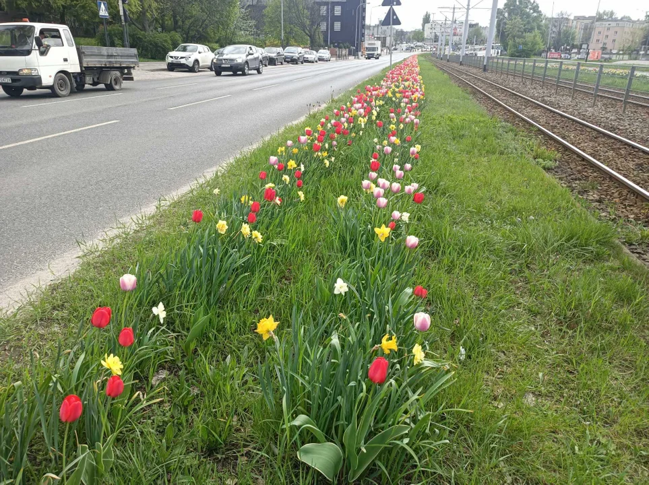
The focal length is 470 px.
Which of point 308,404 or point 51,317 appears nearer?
point 308,404

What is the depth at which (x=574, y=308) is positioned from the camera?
296 cm

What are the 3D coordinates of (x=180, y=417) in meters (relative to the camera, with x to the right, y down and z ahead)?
(-0.57, 0.70, 1.87)

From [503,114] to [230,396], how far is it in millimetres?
12910

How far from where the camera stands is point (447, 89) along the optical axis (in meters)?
17.4

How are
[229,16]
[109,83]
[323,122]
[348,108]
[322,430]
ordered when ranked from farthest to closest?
[229,16]
[109,83]
[348,108]
[323,122]
[322,430]

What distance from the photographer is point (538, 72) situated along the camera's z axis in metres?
25.9

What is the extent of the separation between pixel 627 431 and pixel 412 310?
3.35ft

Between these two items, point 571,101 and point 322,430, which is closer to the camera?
point 322,430

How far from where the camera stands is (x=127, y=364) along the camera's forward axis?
1.84m

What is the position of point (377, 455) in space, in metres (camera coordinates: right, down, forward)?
(0.19, 0.75, 1.65)

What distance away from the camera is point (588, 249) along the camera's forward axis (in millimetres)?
3803

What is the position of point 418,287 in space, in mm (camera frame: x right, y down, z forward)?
(398, 193, 1996)

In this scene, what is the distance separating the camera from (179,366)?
225 centimetres

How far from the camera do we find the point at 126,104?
1269 cm

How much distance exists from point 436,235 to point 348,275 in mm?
1430

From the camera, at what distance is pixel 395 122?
6883 millimetres

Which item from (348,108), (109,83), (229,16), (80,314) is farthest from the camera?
(229,16)

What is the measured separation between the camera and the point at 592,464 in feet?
5.86

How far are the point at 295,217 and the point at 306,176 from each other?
35.0 inches

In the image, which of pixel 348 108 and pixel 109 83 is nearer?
pixel 348 108

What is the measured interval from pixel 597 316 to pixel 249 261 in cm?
211

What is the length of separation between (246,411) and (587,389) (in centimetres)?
159
